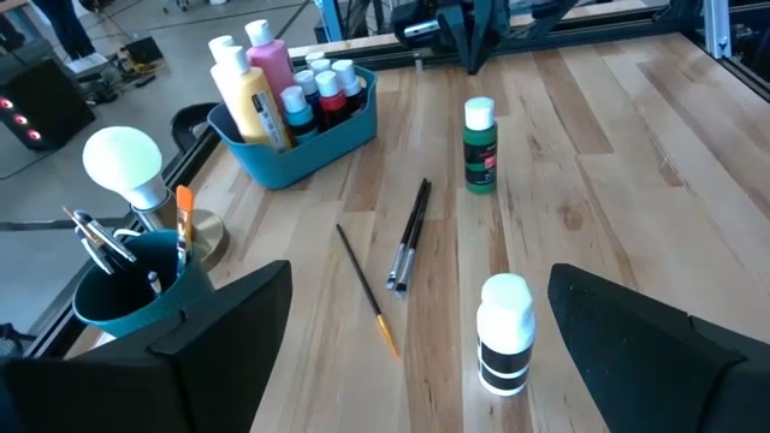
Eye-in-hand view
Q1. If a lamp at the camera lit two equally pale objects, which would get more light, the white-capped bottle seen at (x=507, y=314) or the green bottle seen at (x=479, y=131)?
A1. The white-capped bottle

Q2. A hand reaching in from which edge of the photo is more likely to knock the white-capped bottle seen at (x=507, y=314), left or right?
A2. Right

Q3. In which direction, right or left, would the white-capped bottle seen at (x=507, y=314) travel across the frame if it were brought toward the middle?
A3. Left

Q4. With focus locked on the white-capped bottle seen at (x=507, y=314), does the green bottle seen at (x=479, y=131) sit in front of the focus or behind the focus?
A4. Behind the focus

